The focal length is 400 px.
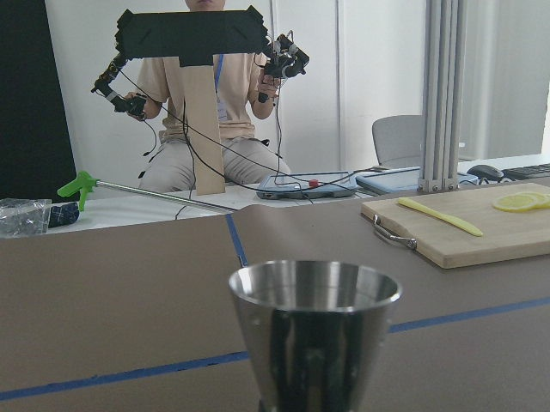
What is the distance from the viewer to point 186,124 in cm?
124.4

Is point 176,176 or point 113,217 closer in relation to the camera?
point 113,217

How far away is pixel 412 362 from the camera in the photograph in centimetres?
29.8

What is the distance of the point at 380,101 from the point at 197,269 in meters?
2.517

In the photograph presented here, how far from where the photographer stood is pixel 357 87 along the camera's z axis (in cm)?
266.4

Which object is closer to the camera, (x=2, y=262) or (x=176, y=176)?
(x=2, y=262)

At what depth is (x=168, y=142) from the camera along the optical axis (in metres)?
1.671

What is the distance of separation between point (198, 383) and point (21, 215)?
0.811 metres

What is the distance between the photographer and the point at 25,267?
522mm

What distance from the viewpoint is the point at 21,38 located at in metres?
2.089

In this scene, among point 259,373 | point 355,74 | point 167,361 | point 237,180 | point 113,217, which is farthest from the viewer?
point 355,74

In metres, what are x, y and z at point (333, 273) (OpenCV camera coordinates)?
(0.033, 0.037, 0.227)

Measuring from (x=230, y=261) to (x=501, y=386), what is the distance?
0.318 m

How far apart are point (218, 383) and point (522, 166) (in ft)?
4.776

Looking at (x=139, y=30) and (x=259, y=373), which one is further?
(x=139, y=30)

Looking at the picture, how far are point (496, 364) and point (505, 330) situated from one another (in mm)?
49

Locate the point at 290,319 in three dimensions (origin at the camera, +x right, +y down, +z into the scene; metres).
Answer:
(0.006, 0.044, 0.159)

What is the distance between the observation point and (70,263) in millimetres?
526

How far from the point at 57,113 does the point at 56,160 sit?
258mm

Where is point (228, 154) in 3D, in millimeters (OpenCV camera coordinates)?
(-194, -219, 1640)

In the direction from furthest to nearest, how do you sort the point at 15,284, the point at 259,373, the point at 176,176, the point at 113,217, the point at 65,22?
the point at 65,22
the point at 176,176
the point at 113,217
the point at 15,284
the point at 259,373

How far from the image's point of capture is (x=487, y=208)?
0.589 m

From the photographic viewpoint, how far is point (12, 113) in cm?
215.3
